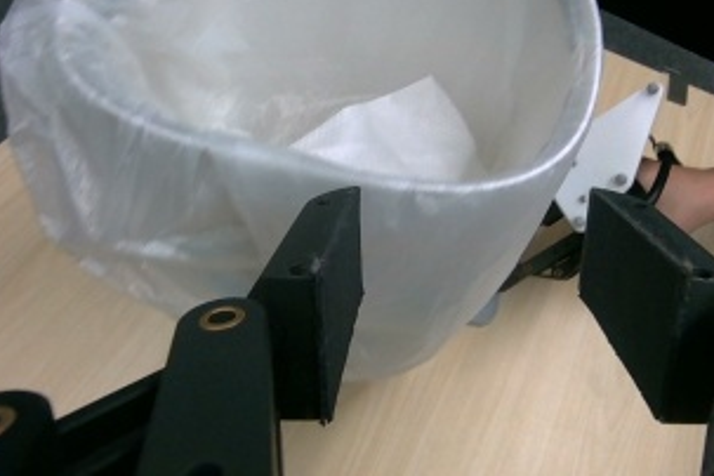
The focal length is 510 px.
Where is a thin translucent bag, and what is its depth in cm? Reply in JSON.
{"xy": [217, 36], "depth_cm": 27.3}
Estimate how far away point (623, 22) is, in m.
1.704
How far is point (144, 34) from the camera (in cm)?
21.1
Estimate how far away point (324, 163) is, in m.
0.162
